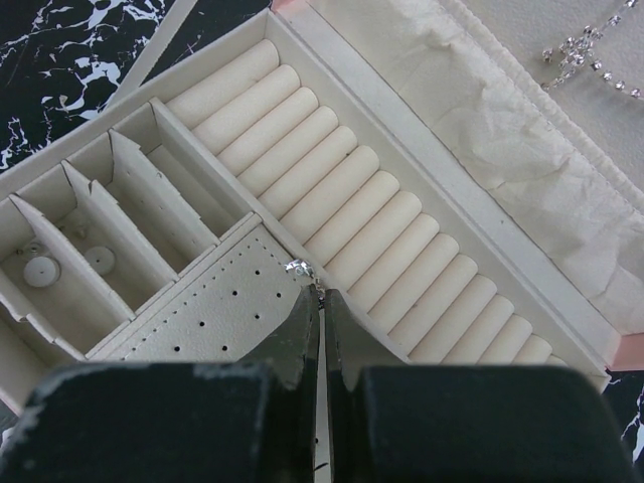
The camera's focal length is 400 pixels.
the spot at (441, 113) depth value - 17 centimeters
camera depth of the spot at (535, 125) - 15 centimeters
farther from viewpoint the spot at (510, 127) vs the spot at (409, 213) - the spot at (409, 213)
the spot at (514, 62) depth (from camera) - 14 centimeters
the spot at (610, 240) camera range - 16 centimeters
